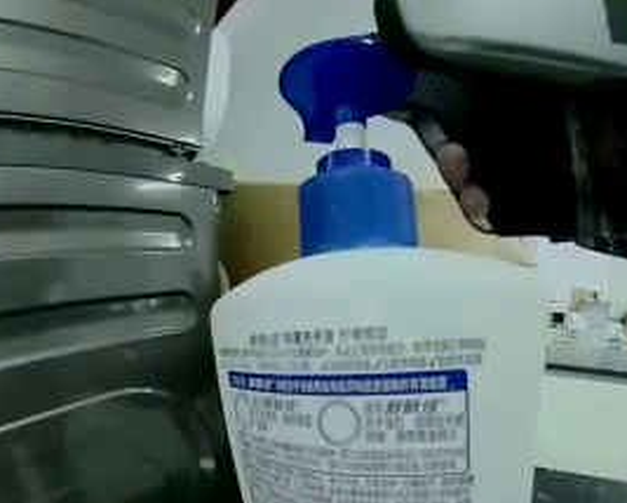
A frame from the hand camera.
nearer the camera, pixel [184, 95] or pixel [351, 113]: Pixel [351, 113]
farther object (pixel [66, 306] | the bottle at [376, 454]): Pixel [66, 306]
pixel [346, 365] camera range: 0.057 m
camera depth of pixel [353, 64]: 0.098 m
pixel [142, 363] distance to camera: 0.384 m
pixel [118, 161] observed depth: 0.390 m
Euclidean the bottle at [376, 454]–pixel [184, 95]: 0.495 m
